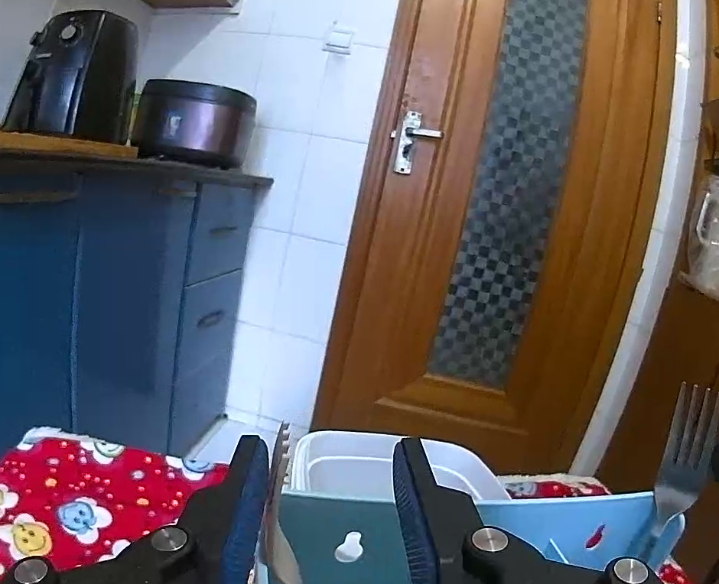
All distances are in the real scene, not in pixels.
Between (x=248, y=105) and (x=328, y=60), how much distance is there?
321mm

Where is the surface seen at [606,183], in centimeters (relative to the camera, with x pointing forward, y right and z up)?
(122.0, 72.0, 32.6)

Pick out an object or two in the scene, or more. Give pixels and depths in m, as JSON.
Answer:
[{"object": "fork", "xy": [685, 454], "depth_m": 0.171}]

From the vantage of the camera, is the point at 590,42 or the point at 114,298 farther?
the point at 590,42

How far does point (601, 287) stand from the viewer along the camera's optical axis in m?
1.272

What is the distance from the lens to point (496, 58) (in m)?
1.188

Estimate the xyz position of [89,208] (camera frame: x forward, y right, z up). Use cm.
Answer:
(60.0, -38.9, 12.8)

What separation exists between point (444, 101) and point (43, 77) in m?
0.994

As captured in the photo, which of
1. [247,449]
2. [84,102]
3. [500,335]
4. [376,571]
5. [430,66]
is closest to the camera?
[247,449]

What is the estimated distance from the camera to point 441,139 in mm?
1245

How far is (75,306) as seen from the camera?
0.618 metres

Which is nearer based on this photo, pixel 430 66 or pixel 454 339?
pixel 430 66

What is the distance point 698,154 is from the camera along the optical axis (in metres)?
1.060

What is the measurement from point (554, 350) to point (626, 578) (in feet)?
4.507

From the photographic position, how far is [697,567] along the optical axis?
65.0 cm

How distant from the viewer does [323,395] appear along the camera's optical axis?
4.639 feet

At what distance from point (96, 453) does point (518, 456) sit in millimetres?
1346

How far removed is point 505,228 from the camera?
1283mm
